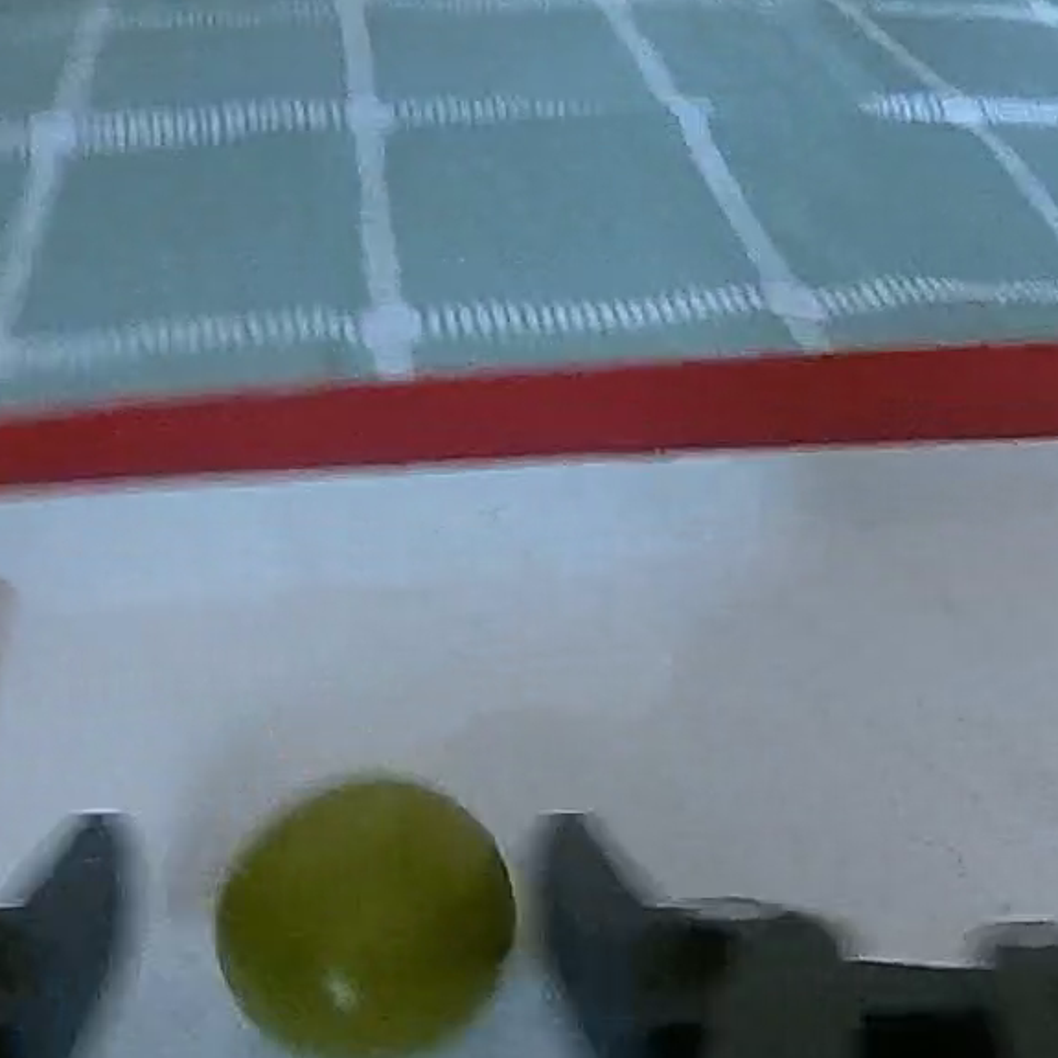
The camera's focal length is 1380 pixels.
Query: Determine whether the round green fruit at pixel 363,922 must move left or right to become horizontally centred in the image.
Result: right
Query: Is the round green fruit at pixel 363,922 narrow enough to fit between gripper fingers that open to 0.057 metres?
Result: yes
